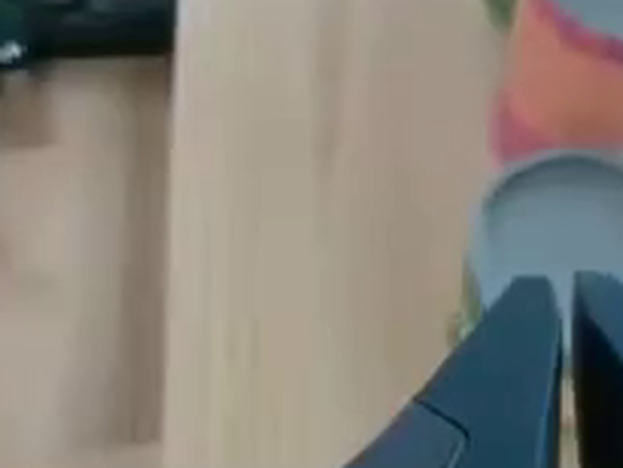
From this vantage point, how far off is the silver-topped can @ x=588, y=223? roughly 10.1 inches
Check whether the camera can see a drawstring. no
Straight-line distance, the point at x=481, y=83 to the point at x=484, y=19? roughly 1.2 inches
